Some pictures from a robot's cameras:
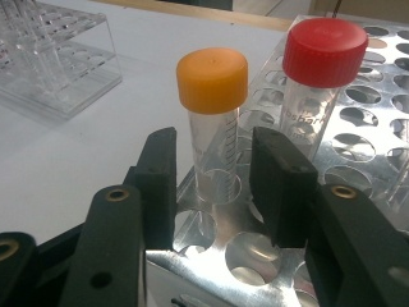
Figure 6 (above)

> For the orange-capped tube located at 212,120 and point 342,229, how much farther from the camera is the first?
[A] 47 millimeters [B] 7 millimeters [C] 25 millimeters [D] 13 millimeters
C
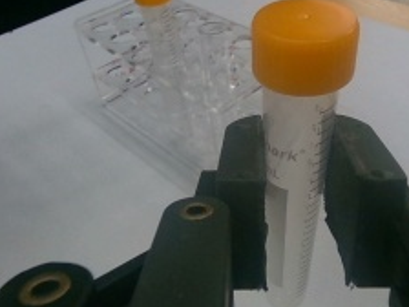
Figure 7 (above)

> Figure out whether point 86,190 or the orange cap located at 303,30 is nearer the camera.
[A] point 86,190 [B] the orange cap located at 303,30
B
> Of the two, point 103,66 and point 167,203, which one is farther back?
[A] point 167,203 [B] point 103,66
B
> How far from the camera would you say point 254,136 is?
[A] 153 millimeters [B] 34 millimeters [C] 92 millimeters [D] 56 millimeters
C
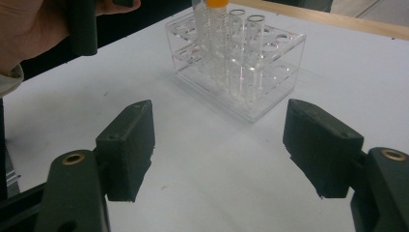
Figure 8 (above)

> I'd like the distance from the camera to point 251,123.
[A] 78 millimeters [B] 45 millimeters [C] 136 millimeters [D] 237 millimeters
D
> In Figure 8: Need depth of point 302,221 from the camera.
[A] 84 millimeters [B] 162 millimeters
B
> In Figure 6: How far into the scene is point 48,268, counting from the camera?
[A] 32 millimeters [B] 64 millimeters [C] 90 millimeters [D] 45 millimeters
B
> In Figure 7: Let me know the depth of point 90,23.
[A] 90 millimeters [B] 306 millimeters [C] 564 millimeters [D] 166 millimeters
B
